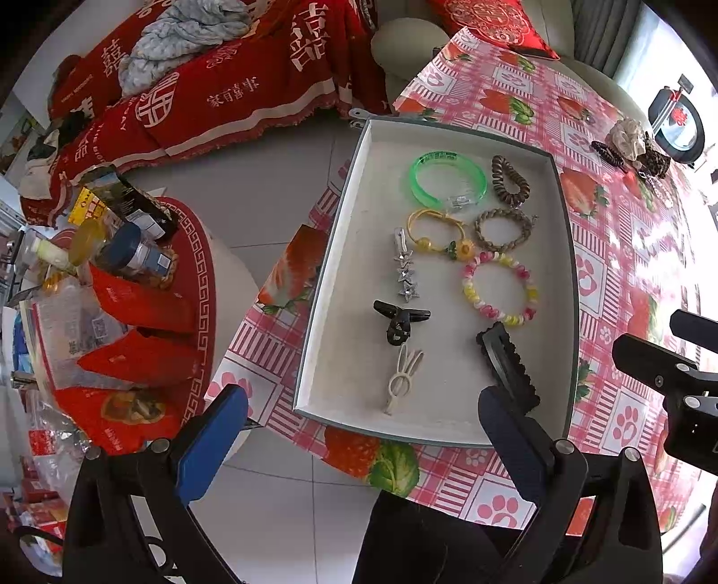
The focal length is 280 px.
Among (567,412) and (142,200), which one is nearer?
(567,412)

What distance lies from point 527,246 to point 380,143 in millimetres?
191

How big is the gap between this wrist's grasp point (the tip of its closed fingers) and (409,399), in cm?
8.8

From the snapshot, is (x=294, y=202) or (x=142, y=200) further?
(x=294, y=202)

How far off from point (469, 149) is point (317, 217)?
0.602 ft

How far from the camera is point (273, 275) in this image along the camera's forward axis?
215 millimetres

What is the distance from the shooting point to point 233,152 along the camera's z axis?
1.002m

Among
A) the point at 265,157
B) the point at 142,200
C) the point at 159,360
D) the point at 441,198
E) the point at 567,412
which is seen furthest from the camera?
the point at 265,157

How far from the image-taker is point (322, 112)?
0.980m

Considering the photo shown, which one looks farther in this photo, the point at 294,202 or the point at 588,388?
the point at 294,202

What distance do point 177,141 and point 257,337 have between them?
123.3 cm

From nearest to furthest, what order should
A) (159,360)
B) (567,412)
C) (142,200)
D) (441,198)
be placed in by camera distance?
(567,412) < (441,198) < (159,360) < (142,200)

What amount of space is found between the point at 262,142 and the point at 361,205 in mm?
1060

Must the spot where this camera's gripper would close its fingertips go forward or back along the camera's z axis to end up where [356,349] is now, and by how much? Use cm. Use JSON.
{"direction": "forward", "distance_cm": 8.7}

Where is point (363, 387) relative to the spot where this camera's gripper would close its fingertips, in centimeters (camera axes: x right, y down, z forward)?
(0.1, 2.7, 7.9)

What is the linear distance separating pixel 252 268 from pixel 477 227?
794mm

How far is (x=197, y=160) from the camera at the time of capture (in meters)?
1.022

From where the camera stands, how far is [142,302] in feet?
1.105

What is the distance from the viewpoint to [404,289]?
0.221 meters

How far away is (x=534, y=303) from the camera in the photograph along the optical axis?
210mm

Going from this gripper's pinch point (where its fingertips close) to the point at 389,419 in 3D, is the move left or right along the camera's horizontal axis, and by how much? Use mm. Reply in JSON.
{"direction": "right", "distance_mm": 21}

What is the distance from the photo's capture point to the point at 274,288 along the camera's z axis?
0.219 metres

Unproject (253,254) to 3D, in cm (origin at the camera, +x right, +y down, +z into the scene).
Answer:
(-37.0, -17.8, 87.9)

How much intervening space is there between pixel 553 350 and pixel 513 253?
0.095 m

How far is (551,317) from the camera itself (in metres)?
0.206

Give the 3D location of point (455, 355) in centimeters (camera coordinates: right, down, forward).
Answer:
(7.4, 3.8, 20.8)

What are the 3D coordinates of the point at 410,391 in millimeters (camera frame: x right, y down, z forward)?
(37, 65, 204)
